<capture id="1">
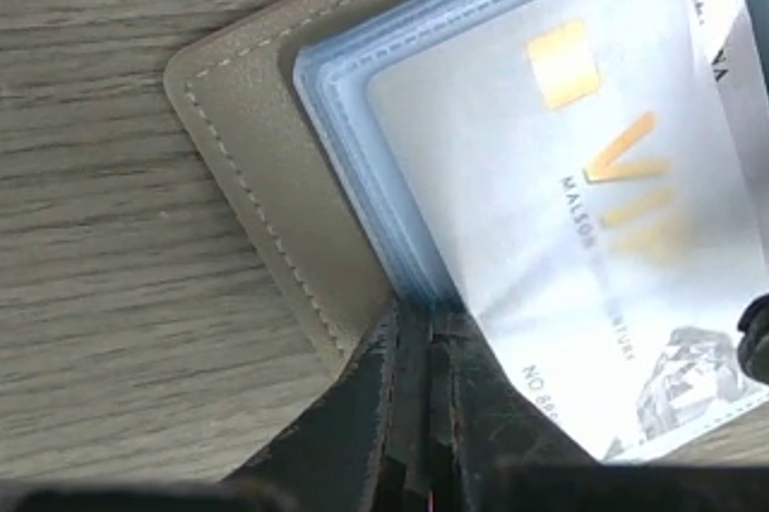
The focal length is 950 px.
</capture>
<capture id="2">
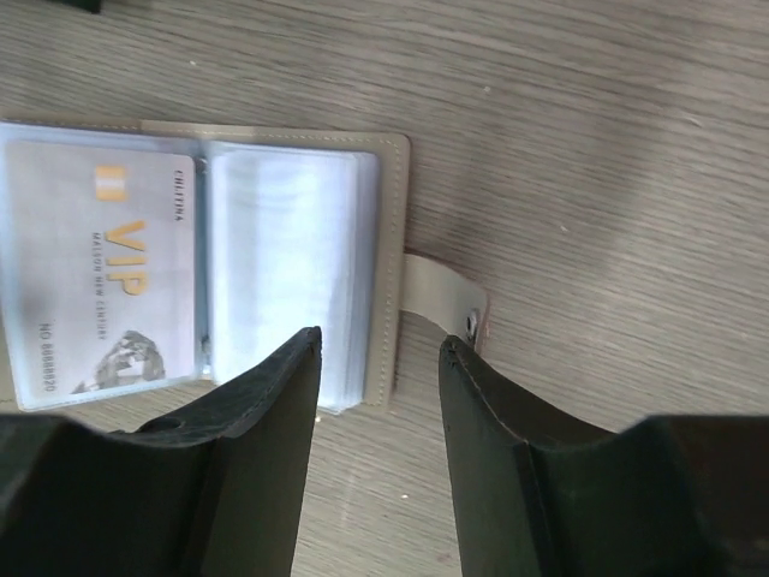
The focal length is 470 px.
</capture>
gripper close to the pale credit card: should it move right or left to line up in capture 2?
left

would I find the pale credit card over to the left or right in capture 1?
right

